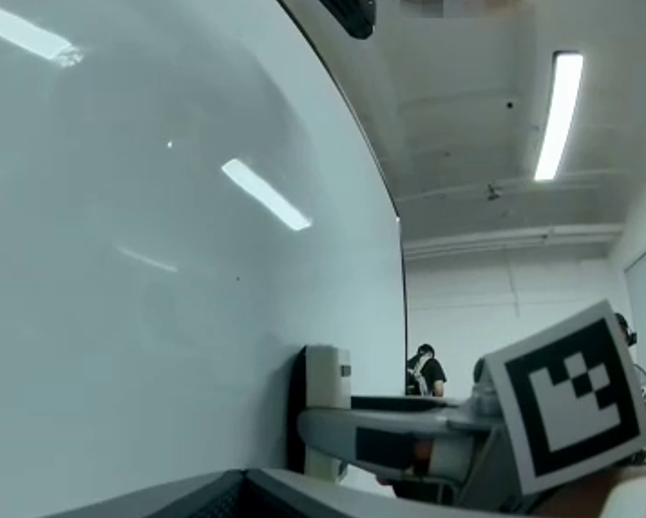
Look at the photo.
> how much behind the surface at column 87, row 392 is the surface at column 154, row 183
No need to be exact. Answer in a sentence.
The additional distance from the camera to the surface at column 154, row 183, beyond the surface at column 87, row 392, is 6 cm.
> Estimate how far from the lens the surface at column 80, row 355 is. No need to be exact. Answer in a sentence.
In camera coordinates, the surface at column 80, row 355 has a depth of 7 cm.
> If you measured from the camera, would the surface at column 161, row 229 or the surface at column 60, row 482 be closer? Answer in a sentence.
Between the surface at column 60, row 482 and the surface at column 161, row 229, the nearer to the camera turns out to be the surface at column 60, row 482.
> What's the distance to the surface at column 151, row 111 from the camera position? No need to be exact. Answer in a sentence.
In this image, the depth of the surface at column 151, row 111 is roughly 13 cm.
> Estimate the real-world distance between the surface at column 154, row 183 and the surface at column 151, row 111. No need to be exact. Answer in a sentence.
Measured point to point, the surface at column 154, row 183 and the surface at column 151, row 111 are 5 cm apart.
